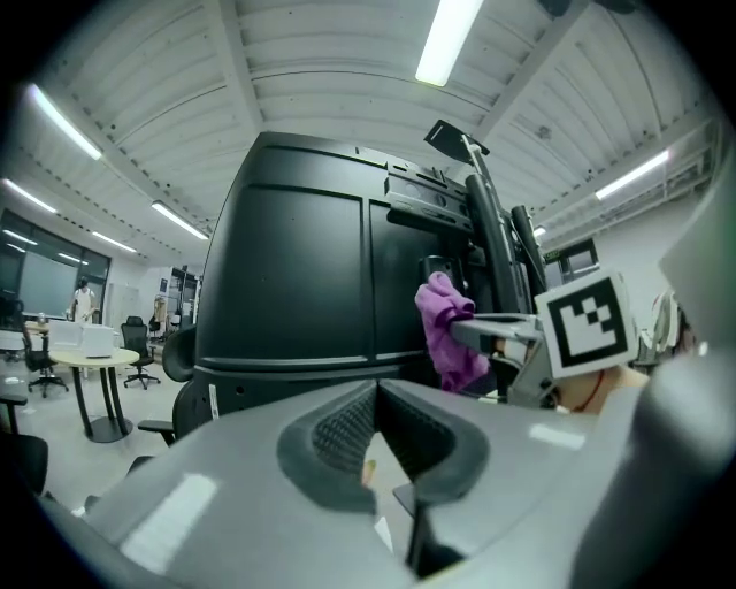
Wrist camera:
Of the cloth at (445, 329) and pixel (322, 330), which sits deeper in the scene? pixel (322, 330)
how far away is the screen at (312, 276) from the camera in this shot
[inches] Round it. 11
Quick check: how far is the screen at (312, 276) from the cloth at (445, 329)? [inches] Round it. 9
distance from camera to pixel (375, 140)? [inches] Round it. 55
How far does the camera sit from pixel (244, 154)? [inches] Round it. 50
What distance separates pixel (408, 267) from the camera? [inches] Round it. 13
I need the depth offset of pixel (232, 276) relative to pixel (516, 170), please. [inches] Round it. -47
